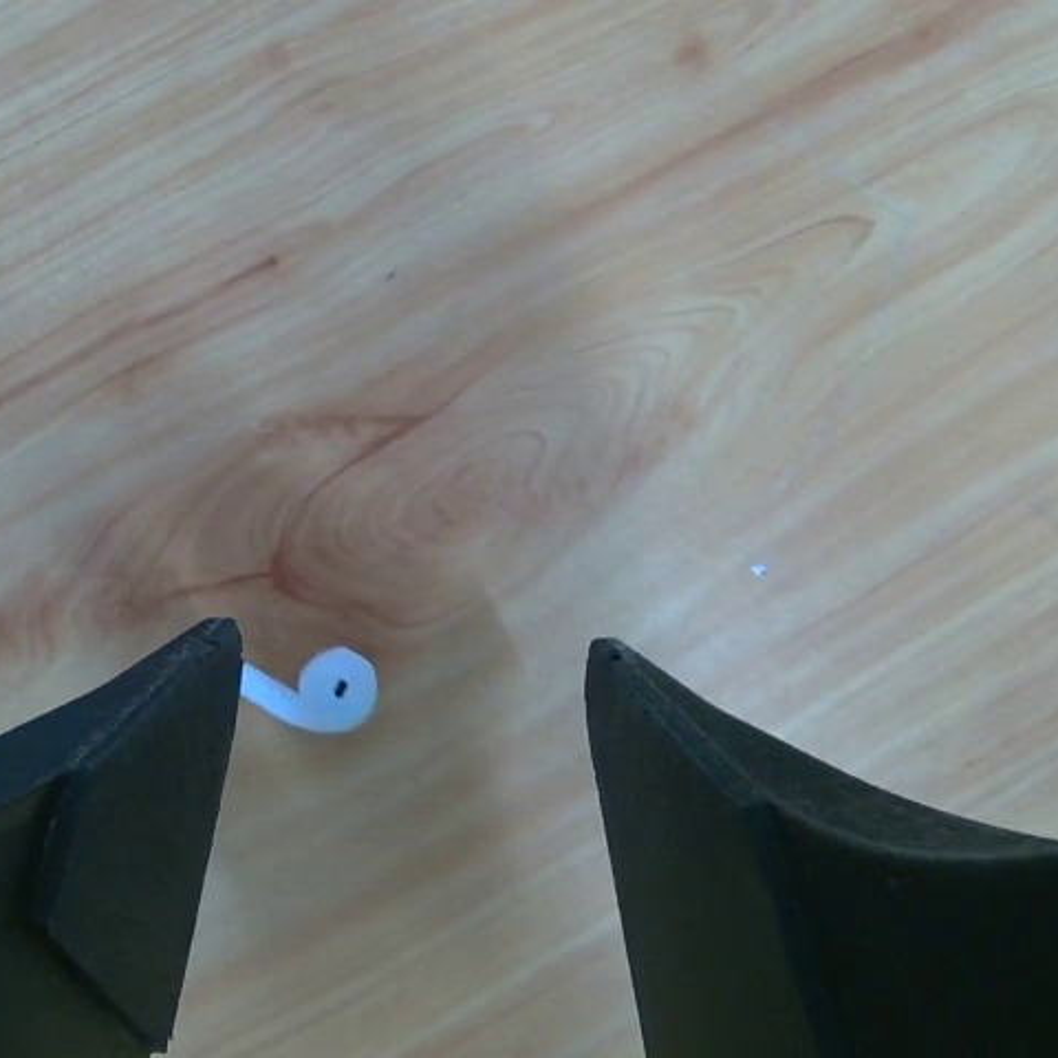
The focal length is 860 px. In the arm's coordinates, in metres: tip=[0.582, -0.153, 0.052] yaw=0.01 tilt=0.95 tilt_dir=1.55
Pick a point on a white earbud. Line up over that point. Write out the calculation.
White earbud: pixel (336, 699)
Where the gripper would land: (402, 636)
Gap right in the image ≈ -0.013 m
Gap up in the image ≈ -0.013 m
Image right, in the arm's axes = (cos(yaw), sin(yaw)) = (cos(0.01), sin(0.01)) = (1.000, 0.010)
Image up, in the arm's axes = (-sin(yaw), cos(yaw)) = (-0.010, 1.000)
Move = gap right * image right + gap up * image up = -0.013 * (1.000, 0.010) + (-0.013) * (-0.010, 1.000) = (-0.013, -0.013) m
New position = tip + move = (0.582, -0.153) + (-0.013, -0.013) = (0.569, -0.166) m
Distance to move = sqrt((-0.013)^2 + (-0.013)^2) = 0.018 m
Lined up before moving (within 0.02 m)? 0.018 < 0.02, so yes
